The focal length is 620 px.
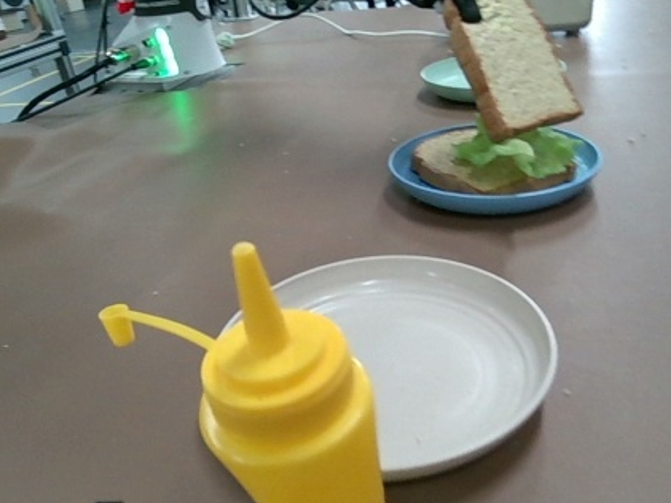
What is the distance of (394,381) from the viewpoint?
353 mm

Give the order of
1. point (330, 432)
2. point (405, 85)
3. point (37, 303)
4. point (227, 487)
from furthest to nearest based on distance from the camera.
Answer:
point (405, 85) → point (37, 303) → point (227, 487) → point (330, 432)

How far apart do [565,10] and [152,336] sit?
1.014 m

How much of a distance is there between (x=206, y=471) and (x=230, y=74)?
948 millimetres

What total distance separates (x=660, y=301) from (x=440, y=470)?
21.8 centimetres

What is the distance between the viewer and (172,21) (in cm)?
110.4

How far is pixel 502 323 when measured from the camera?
38.0 cm

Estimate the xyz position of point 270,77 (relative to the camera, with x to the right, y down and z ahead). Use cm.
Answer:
(-11.2, -30.0, 109.1)

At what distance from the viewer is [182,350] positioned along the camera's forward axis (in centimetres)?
41.4

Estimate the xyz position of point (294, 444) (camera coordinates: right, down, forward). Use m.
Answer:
(-0.010, 0.046, 0.145)

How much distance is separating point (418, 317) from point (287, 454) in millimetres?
268

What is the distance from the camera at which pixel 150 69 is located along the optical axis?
1129mm

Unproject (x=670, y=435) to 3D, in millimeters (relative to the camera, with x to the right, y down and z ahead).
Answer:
(170, 93, 301)

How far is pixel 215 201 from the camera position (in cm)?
63.7

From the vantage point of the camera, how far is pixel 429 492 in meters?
0.287

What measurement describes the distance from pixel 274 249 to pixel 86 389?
19.8 cm

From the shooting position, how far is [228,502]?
0.973 feet

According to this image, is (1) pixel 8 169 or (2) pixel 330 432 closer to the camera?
(2) pixel 330 432

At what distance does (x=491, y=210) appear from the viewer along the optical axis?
20.77 inches

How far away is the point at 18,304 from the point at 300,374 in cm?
42.9

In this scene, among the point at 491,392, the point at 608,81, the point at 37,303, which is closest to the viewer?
the point at 491,392

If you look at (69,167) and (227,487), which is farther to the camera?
(69,167)
